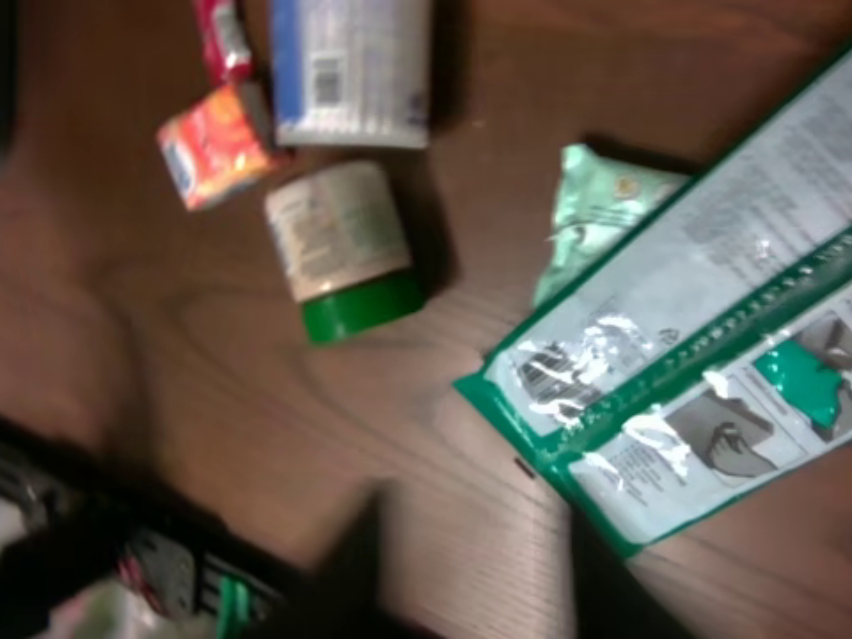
Work out how far left or right the small jar is from the claw.
A) 2.6 in to the left
B) 2.6 in to the right
Answer:
A)
Is the packet near (820, 286) sitting left or right of the fingertips?
A) right
B) left
Answer:
A)
How far does the arm still need to advance before the fingertips are even with the packet near (820, 286)?
A) 3.8 in
B) 5.7 in
Answer:
B)
So how far away from us is the small jar in this picture?
A) 20.2 in
B) 11.1 in
Answer:
B)
